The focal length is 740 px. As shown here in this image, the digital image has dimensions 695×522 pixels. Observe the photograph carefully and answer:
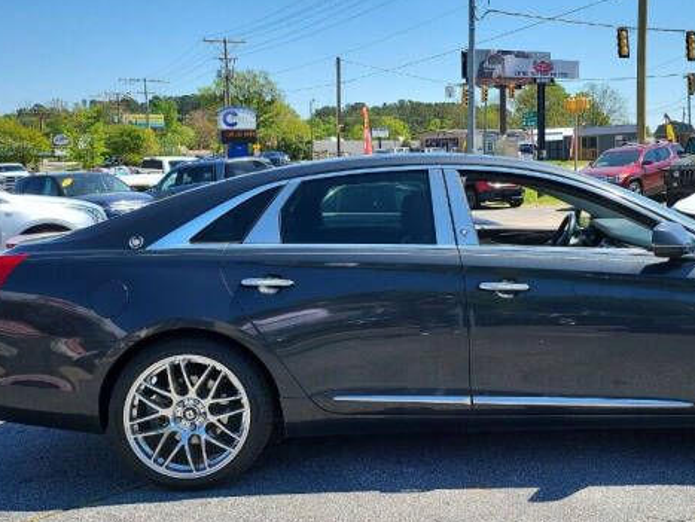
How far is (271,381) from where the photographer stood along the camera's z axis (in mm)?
3590

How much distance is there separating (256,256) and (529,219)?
1728 mm

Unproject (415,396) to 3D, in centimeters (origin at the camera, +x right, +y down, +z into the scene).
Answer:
(32, 62, 347)

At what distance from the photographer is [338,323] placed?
135 inches

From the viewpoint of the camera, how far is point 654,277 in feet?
10.9

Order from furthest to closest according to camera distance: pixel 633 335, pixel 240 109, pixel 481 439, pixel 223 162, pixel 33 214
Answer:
pixel 240 109
pixel 223 162
pixel 33 214
pixel 481 439
pixel 633 335

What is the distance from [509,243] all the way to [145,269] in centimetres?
175

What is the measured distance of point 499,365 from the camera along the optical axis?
3.39m

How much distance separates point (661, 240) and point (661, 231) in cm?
5

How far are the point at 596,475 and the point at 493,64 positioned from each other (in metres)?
55.3

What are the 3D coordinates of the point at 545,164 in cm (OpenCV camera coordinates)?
(105, -51, 384)

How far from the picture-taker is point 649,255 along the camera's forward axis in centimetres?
338

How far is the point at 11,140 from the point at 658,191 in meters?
69.1

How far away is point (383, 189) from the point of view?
3.68 metres

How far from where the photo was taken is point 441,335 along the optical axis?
11.2 feet

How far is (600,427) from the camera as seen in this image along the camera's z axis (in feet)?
11.4

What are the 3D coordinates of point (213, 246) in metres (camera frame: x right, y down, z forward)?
(-0.61, -0.07, 3.58)

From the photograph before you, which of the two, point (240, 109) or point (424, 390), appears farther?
point (240, 109)

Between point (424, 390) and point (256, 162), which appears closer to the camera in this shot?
point (424, 390)

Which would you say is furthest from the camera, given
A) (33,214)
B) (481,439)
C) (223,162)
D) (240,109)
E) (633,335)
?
(240,109)

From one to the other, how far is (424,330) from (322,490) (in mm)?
871

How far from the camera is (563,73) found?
57736mm
